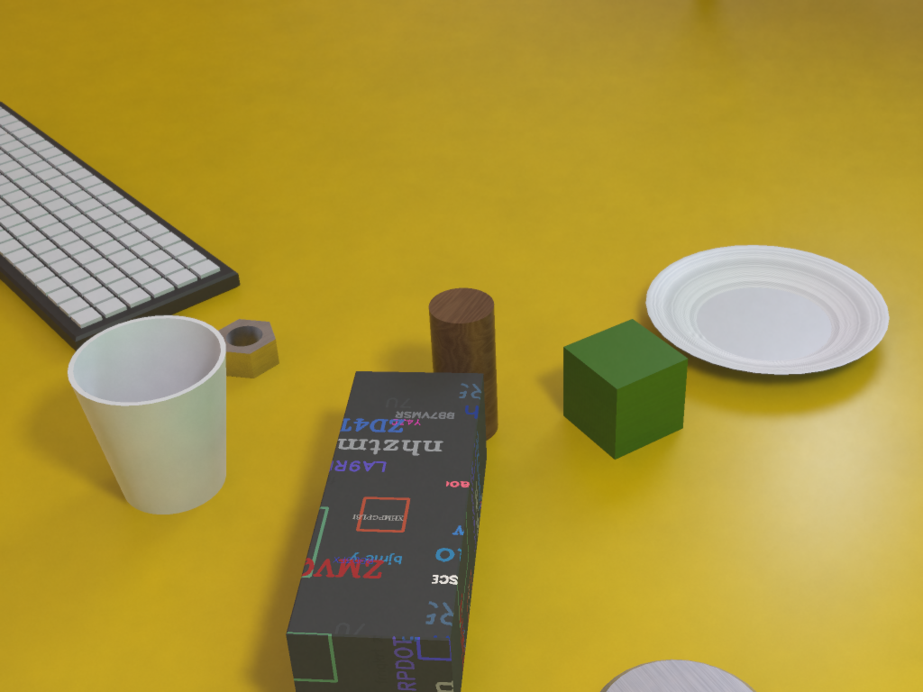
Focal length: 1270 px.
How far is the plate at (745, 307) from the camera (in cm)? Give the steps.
Real size ≈ 16.0 cm
Opposite edges: (646, 301), (889, 317)
Size in pixels = √((889 − 646)² + (317 − 301)²) = 244 px
Depth = focal length × real size ÷ size in pixels = 1270 × 16.0 ÷ 244 = 83.3 cm
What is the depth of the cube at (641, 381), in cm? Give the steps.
Real size ≈ 8.5 cm
Opposite edges: (563, 413), (687, 363)
Size in pixels = √((687 − 563)² + (413 − 363)²) = 134 px
Depth = focal length × real size ÷ size in pixels = 1270 × 8.5 ÷ 134 = 80.6 cm
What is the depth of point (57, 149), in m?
1.113
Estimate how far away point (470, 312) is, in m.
0.736
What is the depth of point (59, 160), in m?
1.093
